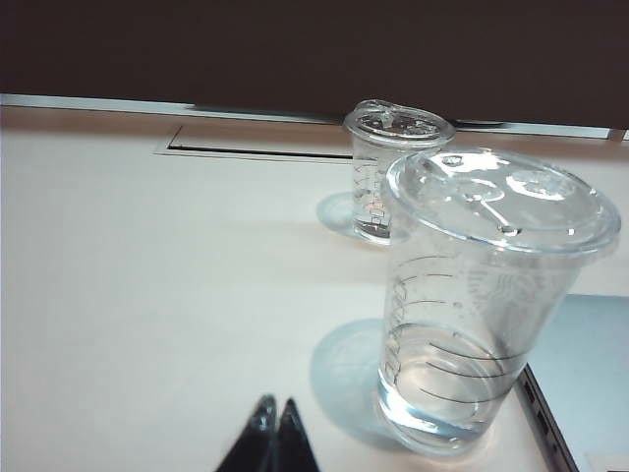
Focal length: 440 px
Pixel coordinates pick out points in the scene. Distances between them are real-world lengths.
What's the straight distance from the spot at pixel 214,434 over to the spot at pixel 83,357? About 10.6 cm.
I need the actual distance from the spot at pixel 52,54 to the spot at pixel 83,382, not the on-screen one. About 55.7 cm.
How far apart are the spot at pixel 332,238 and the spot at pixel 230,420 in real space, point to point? About 21.0 cm.
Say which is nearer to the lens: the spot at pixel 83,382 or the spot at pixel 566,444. The spot at pixel 566,444.
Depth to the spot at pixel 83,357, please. About 28.6 cm.
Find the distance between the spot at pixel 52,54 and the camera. About 63.5 cm.
